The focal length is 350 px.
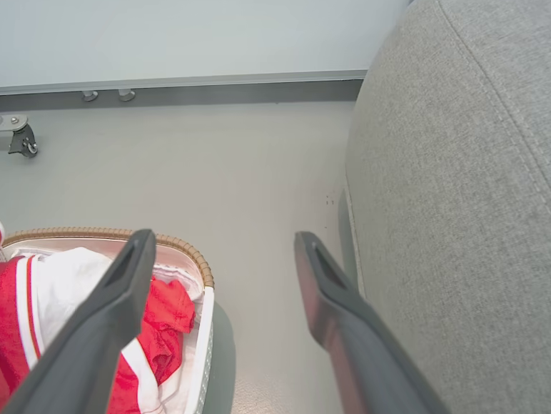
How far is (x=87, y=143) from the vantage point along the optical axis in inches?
26.76

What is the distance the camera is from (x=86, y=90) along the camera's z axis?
2.278ft

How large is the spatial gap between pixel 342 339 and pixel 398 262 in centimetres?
20.9

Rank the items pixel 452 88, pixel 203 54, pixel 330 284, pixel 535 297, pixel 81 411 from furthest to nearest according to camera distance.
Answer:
pixel 203 54
pixel 452 88
pixel 535 297
pixel 330 284
pixel 81 411

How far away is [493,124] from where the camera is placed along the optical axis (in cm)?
22.4

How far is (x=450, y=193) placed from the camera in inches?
9.02

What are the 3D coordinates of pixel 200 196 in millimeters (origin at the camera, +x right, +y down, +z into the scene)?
(-128, -18, 595)

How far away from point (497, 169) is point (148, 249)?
0.636ft

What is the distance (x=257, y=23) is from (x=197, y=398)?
57.4 centimetres

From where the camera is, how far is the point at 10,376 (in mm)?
231

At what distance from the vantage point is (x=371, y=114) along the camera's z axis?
357 millimetres

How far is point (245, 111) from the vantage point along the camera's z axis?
0.729 metres

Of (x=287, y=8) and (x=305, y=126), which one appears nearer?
(x=287, y=8)

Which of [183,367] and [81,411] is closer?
[81,411]

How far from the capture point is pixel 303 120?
27.89 inches

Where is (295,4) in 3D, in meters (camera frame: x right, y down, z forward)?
(0.031, -0.327, 0.583)

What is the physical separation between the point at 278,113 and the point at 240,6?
212 millimetres

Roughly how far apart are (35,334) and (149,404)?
138 mm

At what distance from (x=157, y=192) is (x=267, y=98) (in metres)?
0.319

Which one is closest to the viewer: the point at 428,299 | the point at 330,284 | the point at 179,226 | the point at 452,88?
the point at 330,284

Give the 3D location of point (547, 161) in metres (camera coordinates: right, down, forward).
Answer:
(0.132, -0.022, 0.195)

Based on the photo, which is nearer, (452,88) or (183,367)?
(452,88)

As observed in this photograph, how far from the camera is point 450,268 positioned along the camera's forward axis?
0.215m
